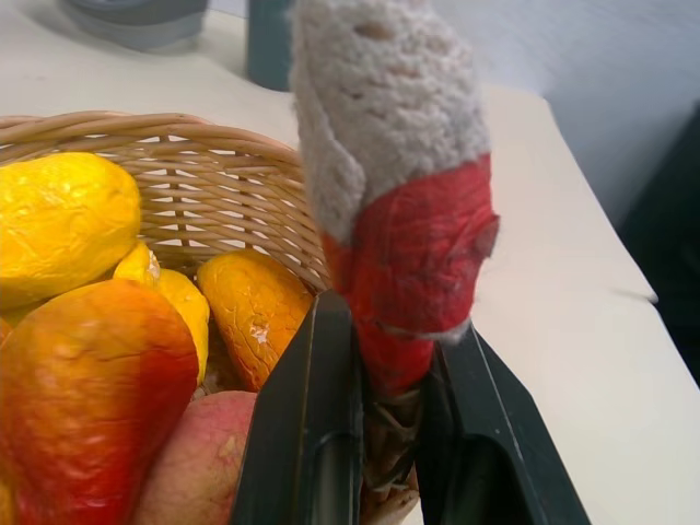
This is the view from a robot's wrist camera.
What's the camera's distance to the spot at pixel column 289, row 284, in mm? I'd say 205 mm.
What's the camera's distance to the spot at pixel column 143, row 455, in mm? I'd say 118 mm.
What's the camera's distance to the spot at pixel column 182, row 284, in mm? I'd say 196 mm.
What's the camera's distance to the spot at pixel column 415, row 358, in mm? I'd say 60 mm.
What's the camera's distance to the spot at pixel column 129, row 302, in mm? I'd say 125 mm.
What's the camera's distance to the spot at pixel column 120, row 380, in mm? I'd say 113 mm.
